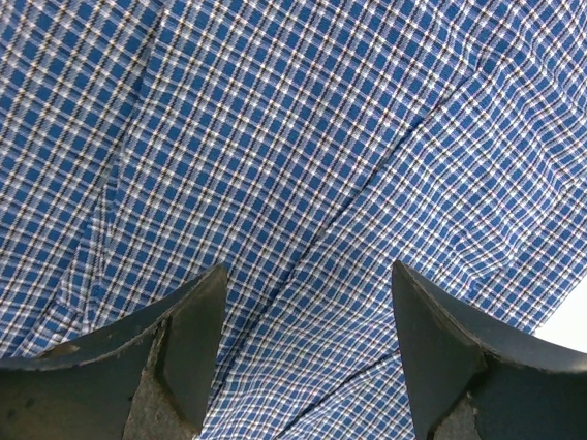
what depth is the blue-and-white checked woven shirt located at (306, 129) at
A. 27.3 centimeters
B. 14.7 centimeters
C. 50.7 centimeters
Answer: B
Camera distance of the spot at (117, 194)?
A. 14.6 centimeters
B. 26.7 centimeters
Answer: A
Out of the spot at (443, 144) and the spot at (182, 402), which is closer in?
A. the spot at (443, 144)
B. the spot at (182, 402)
Answer: B
Determine whether the spot at (561, 29) is located at a distance greater than 40 centimeters from the camera.
A. No
B. Yes
Answer: A
Measure the blue-and-white checked woven shirt located at (306, 129) to the spot at (396, 18), straight line.
A. 23.2 centimeters
B. 8.2 centimeters
C. 4.8 centimeters
D. 13.8 centimeters
Answer: C
Work out how far the spot at (396, 18) is from the camera's viewpoint.
A. 13.6 centimeters
B. 7.7 centimeters
C. 42.5 centimeters
D. 24.1 centimeters
Answer: A
In this picture, how far from the camera is the spot at (423, 115)?
A. 64.0 centimeters
B. 7.2 centimeters
C. 30.9 centimeters
D. 15.0 centimeters
Answer: D
